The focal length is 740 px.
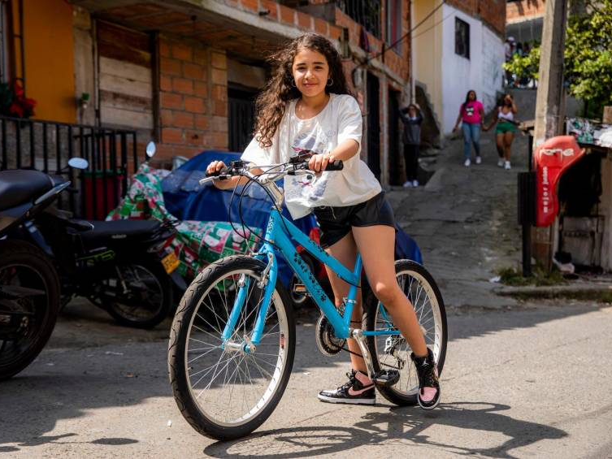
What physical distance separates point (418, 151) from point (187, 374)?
574 inches

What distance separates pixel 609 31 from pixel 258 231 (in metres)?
11.4

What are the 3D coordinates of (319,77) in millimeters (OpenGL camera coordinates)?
(61, 713, -3476)

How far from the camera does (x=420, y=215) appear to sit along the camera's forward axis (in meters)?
13.5

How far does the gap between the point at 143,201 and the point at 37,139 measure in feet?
6.86

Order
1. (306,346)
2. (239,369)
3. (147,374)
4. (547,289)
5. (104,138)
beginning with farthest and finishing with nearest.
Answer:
(547,289) > (104,138) > (306,346) > (147,374) > (239,369)

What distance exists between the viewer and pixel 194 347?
129 inches

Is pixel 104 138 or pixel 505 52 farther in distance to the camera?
pixel 505 52

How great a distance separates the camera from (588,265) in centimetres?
1196

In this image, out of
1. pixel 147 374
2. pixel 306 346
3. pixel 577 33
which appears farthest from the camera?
pixel 577 33

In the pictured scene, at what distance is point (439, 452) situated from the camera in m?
3.15

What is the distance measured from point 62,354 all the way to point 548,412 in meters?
3.26

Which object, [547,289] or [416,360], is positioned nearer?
[416,360]

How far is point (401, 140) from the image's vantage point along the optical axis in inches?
707

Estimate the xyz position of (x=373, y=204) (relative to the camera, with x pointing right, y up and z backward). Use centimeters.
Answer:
(32, 12, -356)

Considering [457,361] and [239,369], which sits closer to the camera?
[239,369]

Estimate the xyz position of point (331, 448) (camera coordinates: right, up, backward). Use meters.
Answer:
(0.11, -0.93, -3.16)

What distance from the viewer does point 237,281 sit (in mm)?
3196

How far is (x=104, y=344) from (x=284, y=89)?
2.94m

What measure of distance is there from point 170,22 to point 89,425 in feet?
23.8

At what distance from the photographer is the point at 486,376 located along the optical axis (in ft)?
15.2

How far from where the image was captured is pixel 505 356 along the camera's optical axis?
5.28 metres

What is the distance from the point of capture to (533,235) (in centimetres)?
1054
